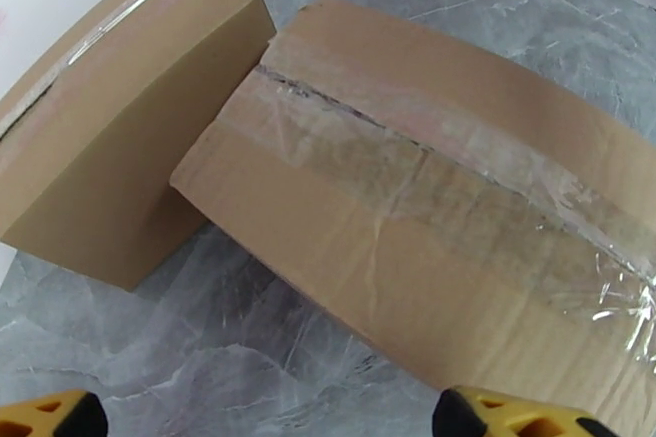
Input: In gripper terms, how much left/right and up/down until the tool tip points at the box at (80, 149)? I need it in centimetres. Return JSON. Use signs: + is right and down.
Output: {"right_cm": -11.7, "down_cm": -0.9}
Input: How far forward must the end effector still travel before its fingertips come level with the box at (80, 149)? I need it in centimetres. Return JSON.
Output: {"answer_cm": 16.4}
